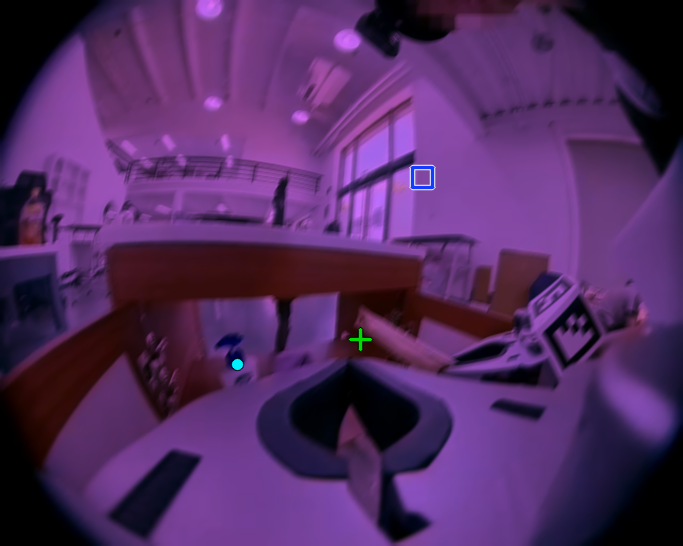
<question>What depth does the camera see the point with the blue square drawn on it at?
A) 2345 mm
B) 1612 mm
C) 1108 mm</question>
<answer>A</answer>
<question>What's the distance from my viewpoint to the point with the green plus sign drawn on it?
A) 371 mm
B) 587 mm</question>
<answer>B</answer>
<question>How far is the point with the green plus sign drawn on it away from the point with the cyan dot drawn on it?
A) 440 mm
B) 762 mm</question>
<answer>A</answer>
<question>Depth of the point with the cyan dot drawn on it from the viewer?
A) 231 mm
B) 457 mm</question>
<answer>A</answer>
